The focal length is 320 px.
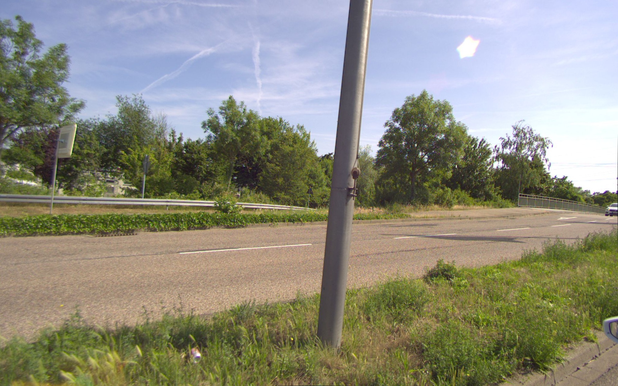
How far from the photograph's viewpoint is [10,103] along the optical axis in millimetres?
13663

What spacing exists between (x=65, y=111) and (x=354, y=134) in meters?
17.2

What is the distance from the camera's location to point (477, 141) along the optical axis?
27985 mm

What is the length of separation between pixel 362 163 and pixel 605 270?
156 ft

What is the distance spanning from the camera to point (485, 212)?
20.6m

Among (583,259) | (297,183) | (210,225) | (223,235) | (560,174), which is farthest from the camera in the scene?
(560,174)

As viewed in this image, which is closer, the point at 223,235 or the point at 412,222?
the point at 223,235

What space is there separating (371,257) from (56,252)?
6097mm

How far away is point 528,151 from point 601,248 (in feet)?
92.5

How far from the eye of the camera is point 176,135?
30.3m

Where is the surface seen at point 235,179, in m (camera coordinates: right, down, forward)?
(-13.28, -2.74, 55.24)

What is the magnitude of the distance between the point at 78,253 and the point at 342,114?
6126mm

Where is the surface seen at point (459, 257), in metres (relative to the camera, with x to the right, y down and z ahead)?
(3.08, 1.24, 6.57)

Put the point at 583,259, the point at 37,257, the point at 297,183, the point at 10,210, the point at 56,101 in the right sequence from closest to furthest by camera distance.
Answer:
1. the point at 37,257
2. the point at 583,259
3. the point at 10,210
4. the point at 56,101
5. the point at 297,183

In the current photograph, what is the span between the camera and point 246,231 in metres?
9.70

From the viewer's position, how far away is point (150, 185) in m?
19.7

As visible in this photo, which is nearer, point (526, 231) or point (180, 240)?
point (180, 240)

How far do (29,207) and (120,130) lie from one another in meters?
22.3

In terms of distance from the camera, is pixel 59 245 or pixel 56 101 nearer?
pixel 59 245

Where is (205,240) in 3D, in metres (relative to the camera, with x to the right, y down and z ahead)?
(-2.64, 1.08, 7.94)

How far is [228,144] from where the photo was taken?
21409mm

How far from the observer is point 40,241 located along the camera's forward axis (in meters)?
7.53

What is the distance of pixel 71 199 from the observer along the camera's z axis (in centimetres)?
1490
